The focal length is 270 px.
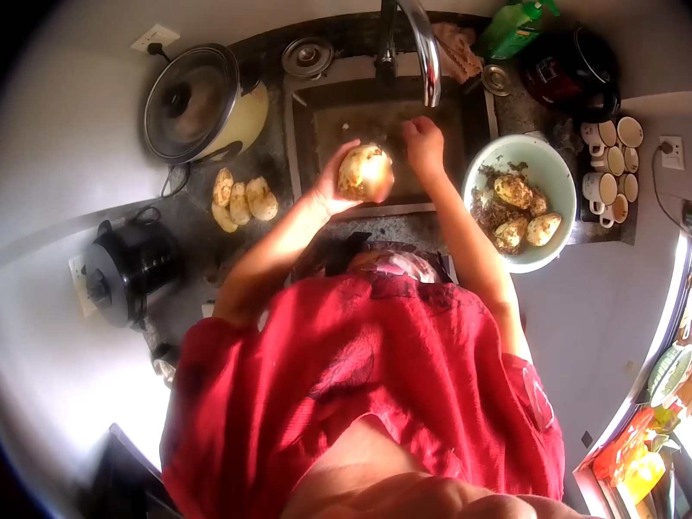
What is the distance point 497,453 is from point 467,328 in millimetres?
136

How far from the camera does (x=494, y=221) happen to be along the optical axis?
0.54 m

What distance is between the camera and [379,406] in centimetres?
17.6

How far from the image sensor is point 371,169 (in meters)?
0.36

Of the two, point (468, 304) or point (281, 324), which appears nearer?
point (281, 324)

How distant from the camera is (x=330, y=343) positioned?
0.24 metres

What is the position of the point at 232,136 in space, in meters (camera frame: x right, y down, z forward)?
(-0.224, -0.234, 0.440)

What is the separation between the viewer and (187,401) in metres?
0.17

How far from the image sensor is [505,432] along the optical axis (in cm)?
16.4

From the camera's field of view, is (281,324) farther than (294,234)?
No

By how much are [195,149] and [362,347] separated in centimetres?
42.8

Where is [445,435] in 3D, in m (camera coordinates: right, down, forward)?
(0.071, 0.133, 0.158)

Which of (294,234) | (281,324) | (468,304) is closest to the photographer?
(281,324)

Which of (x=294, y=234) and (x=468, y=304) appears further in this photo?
(x=294, y=234)

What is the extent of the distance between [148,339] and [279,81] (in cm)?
90.1

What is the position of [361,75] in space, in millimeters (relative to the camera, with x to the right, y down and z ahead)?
(24, -410, 487)

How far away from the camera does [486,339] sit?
0.25m

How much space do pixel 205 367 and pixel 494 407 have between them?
0.872ft

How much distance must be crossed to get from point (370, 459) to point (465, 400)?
0.319 ft

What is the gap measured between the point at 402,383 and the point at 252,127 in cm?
53.8

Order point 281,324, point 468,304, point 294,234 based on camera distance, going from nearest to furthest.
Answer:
point 281,324
point 468,304
point 294,234

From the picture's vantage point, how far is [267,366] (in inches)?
8.10

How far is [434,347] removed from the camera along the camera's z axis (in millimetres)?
211
